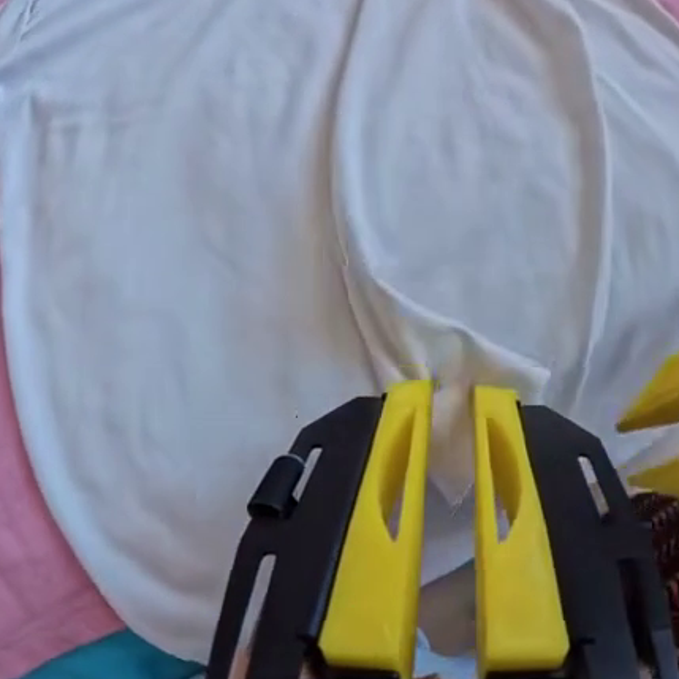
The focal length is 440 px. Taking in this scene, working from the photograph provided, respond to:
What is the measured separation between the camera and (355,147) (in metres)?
0.237

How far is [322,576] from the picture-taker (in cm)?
7.0

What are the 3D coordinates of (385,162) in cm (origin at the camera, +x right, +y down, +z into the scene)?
(2.1, -9.6, 23.4)

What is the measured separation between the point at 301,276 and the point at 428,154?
0.318ft

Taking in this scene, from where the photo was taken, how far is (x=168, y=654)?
0.229 m

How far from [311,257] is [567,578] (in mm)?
189

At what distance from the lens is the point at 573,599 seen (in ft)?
0.186

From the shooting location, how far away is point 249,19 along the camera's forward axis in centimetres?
27.8

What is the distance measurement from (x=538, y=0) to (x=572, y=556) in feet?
1.236

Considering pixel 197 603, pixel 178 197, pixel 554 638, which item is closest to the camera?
pixel 554 638

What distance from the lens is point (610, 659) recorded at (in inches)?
1.81

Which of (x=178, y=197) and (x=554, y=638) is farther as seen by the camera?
(x=178, y=197)

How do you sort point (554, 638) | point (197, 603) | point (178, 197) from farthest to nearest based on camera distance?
1. point (178, 197)
2. point (197, 603)
3. point (554, 638)

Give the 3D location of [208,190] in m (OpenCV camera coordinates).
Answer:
(-0.074, -0.080, 0.239)

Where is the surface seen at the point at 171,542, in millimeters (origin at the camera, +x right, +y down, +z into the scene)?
(-85, 93, 198)

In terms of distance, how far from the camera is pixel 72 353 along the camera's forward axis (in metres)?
0.216

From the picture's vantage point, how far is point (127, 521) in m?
0.200

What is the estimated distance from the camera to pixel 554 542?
6.7 cm

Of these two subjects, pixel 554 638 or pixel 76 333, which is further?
pixel 76 333

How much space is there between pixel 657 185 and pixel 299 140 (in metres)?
0.217

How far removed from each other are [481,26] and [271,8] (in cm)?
14.9

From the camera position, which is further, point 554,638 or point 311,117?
point 311,117

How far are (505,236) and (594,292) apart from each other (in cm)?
5.7
